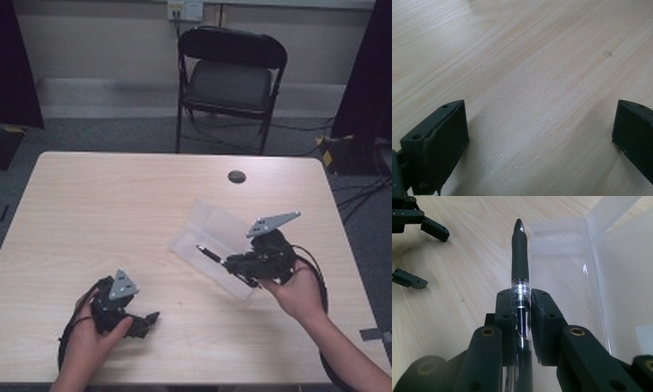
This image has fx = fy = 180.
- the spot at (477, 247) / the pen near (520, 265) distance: 0.177 meters.
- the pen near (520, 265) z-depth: 0.100 meters.
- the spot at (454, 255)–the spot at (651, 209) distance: 0.240 meters.
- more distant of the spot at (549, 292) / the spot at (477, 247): The spot at (477, 247).
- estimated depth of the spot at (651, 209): 0.189 meters.
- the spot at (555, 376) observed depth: 0.172 meters.
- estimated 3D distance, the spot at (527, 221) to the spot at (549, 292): 0.125 meters.
